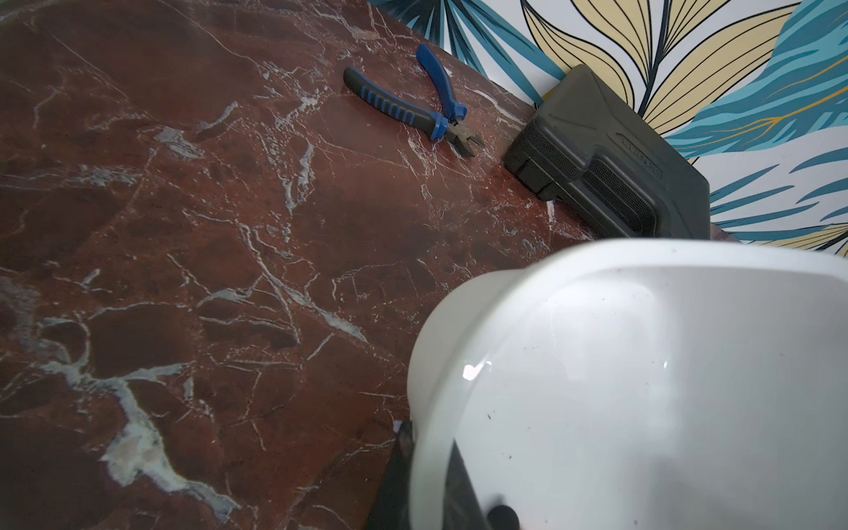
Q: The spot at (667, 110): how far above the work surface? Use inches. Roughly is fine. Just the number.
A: 3
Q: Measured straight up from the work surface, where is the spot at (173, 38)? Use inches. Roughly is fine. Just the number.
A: 0
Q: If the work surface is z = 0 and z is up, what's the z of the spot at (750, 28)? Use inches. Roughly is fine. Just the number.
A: 6
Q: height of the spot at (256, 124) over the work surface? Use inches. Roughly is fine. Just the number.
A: 0
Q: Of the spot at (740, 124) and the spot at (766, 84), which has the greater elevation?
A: spot at (766, 84)
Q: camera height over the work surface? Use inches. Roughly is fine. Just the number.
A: 8
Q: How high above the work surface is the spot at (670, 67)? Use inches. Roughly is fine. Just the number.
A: 4
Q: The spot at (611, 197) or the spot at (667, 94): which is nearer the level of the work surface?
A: spot at (611, 197)
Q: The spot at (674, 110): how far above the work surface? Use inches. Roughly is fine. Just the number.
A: 3
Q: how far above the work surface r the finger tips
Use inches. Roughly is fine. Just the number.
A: 4
